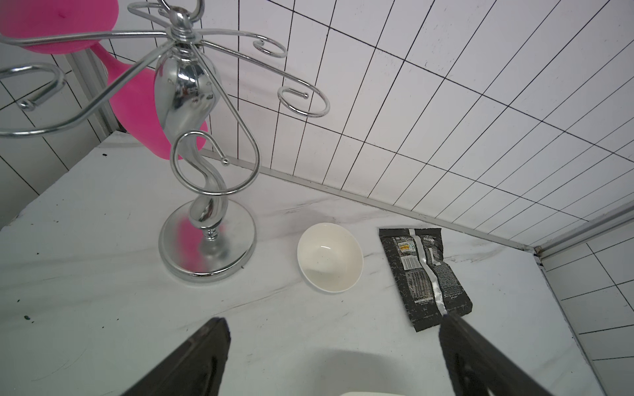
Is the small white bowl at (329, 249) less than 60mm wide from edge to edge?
No
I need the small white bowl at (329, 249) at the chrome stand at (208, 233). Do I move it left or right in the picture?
Left
